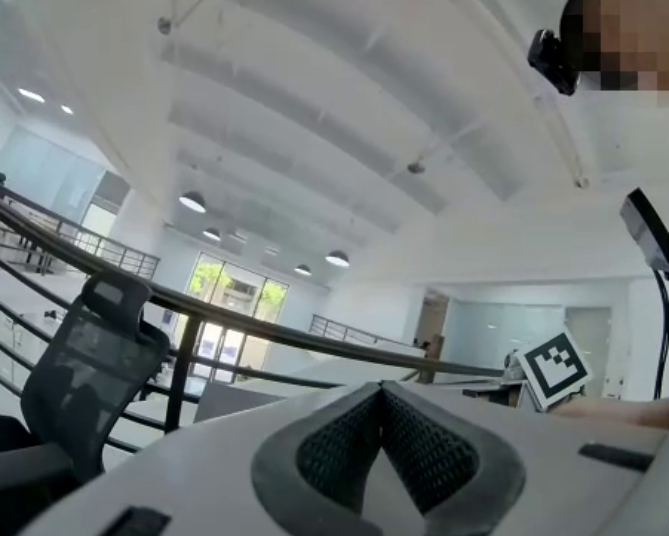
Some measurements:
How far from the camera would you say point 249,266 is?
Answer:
Around 7.75 m
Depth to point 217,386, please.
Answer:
Around 0.77 m
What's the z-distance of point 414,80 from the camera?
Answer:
Around 2.04 m
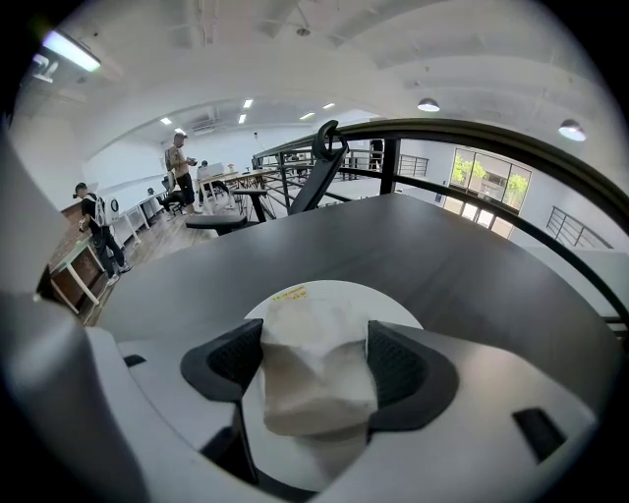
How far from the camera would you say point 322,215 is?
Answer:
Around 0.32 m
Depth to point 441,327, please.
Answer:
Around 0.11 m
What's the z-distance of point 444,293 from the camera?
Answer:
Around 0.15 m
